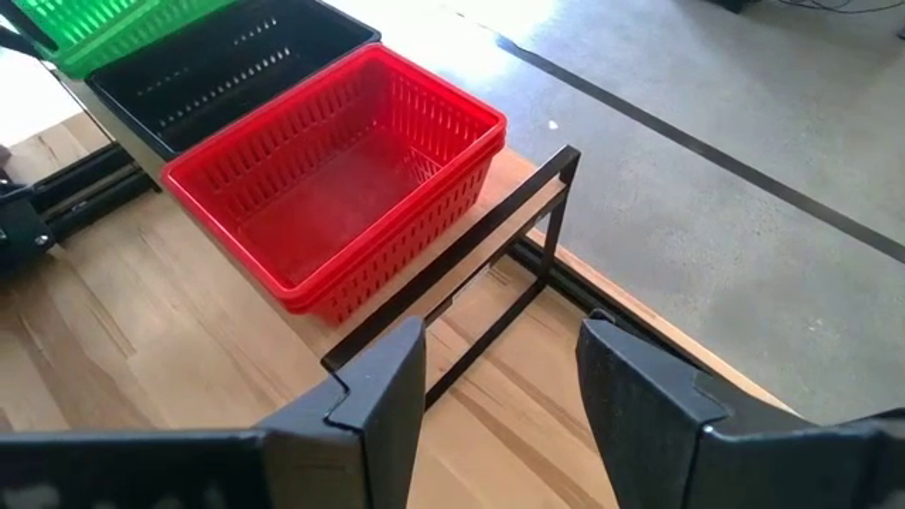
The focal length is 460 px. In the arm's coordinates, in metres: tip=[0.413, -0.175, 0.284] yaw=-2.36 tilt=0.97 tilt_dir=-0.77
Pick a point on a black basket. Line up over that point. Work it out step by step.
Black basket: at (184, 86)
Going straight down, the gripper lands at: (487, 496)
Error right in the image ≈ -0.218 m
Error up in the image ≈ 0.243 m
Image right, in the arm's axes = (cos(yaw), sin(yaw)) = (cos(-2.36), sin(-2.36)) = (-0.710, -0.704)
Image up, in the arm's axes = (-sin(yaw), cos(yaw)) = (0.704, -0.710)
Move = error right · image right + error up · image up = -0.218 · (-0.710, -0.704) + 0.243 · (0.704, -0.710) = (0.326, -0.019) m
Target = tip + move = (0.413, -0.175) + (0.326, -0.019) = (0.739, -0.194) m
Length of the move = √(0.326² + (-0.019)²) = 0.327 m
Lined up before the move (within 0.02 m)? 0.327 ≥ 0.02, so no
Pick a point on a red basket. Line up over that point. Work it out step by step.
Red basket: at (331, 183)
Going straight down, the gripper lands at: (487, 496)
Error right in the image ≈ -0.102 m
Error up in the image ≈ 0.168 m
Image right, in the arm's axes = (cos(yaw), sin(yaw)) = (cos(-2.36), sin(-2.36)) = (-0.710, -0.704)
Image up, in the arm's axes = (-sin(yaw), cos(yaw)) = (0.704, -0.710)
Move = error right · image right + error up · image up = -0.102 · (-0.710, -0.704) + 0.168 · (0.704, -0.710) = (0.191, -0.047) m
Target = tip + move = (0.413, -0.175) + (0.191, -0.047) = (0.604, -0.222) m
Length of the move = √(0.191² + (-0.047)²) = 0.197 m
Lined up before the move (within 0.02 m)? 0.197 ≥ 0.02, so no
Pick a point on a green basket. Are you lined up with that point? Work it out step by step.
Green basket: at (99, 28)
Going straight down, the gripper lands at: (487, 496)
Error right in the image ≈ -0.257 m
Error up in the image ≈ 0.251 m
Image right, in the arm's axes = (cos(yaw), sin(yaw)) = (cos(-2.36), sin(-2.36)) = (-0.710, -0.704)
Image up, in the arm's axes = (-sin(yaw), cos(yaw)) = (0.704, -0.710)
Move = error right · image right + error up · image up = -0.257 · (-0.710, -0.704) + 0.251 · (0.704, -0.710) = (0.359, 0.003) m
Target = tip + move = (0.413, -0.175) + (0.359, 0.003) = (0.772, -0.172) m
Length of the move = √(0.359² + 0.003²) = 0.359 m
Lined up (within 0.02 m)? 0.359 ≥ 0.02, so no
